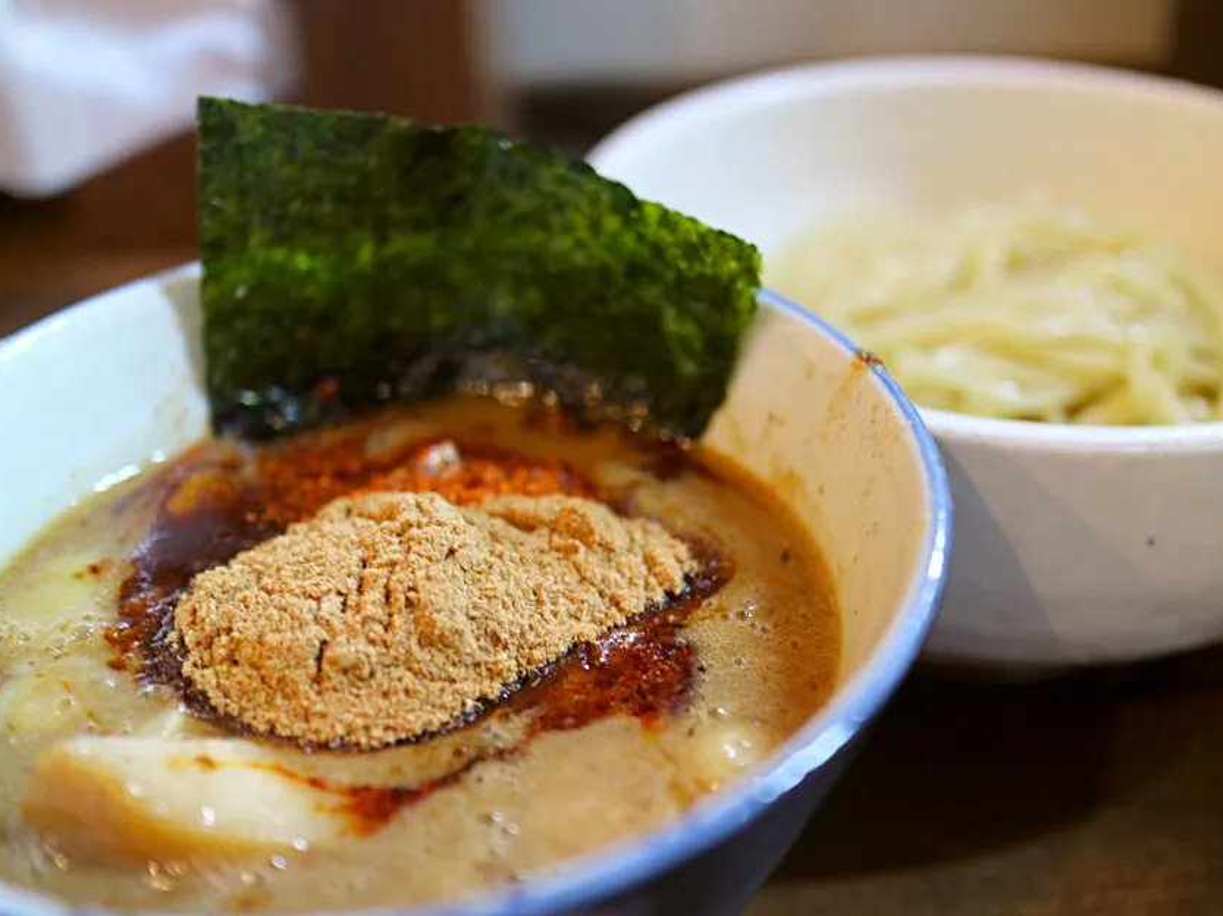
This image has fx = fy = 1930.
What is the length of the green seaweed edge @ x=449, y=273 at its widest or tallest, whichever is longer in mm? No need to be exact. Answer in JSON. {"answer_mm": 87}
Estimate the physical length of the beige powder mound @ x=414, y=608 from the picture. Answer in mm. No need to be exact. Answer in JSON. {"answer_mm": 66}
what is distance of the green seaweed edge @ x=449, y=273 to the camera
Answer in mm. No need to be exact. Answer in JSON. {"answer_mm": 313}
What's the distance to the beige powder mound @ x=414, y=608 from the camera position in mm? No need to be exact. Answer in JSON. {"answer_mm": 244}
